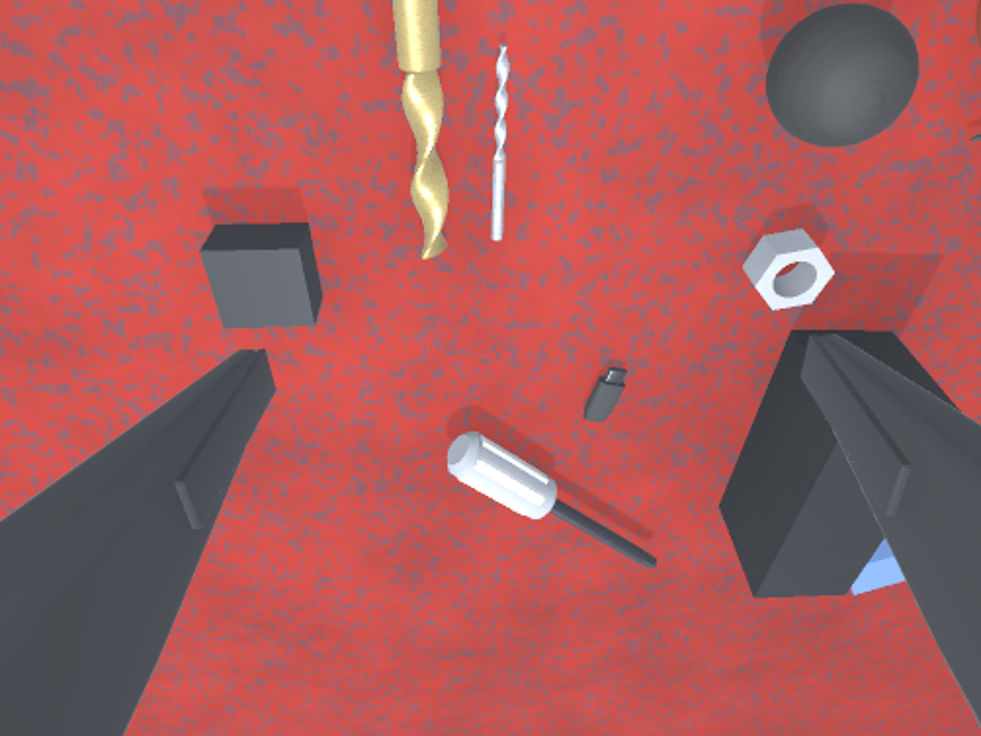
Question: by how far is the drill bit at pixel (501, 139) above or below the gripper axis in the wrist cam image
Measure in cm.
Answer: I'd say 0.4 centimetres up.

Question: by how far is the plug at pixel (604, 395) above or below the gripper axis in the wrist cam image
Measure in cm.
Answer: I'd say 11.1 centimetres down.

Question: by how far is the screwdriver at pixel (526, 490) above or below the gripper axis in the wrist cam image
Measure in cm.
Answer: I'd say 15.6 centimetres down.

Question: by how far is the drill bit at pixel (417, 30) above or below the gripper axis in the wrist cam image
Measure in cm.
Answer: I'd say 3.9 centimetres up.

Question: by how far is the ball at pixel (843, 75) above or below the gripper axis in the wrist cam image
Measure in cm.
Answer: I'd say 3.0 centimetres up.

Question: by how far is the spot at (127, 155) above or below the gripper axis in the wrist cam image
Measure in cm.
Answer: I'd say 0.1 centimetres up.

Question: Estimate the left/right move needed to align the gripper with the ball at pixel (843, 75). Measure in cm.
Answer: Maybe 8.2 centimetres to the right.

